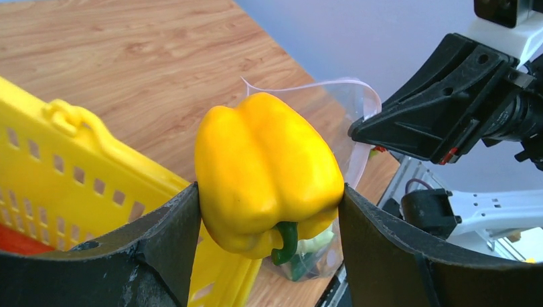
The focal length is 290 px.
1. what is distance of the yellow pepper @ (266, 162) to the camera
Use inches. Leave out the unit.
5.1
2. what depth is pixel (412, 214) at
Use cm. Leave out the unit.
47.0
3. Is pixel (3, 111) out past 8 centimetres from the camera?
Yes
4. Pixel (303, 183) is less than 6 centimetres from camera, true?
No
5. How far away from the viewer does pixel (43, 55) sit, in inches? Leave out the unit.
18.2
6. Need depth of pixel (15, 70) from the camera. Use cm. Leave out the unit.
43.1
